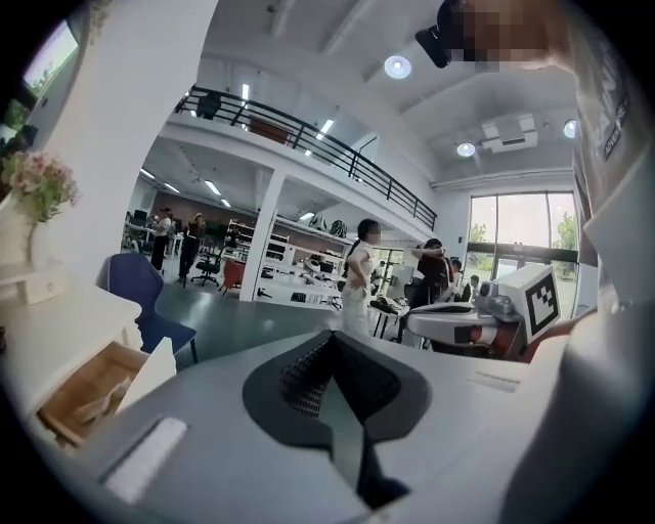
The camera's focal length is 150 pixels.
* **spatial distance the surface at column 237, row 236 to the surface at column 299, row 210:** 2.25 m
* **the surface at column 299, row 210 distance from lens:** 4.49 m
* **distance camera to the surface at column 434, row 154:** 3.95 m
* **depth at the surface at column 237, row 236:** 4.65 m
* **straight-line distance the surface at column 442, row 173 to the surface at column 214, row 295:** 7.39 m
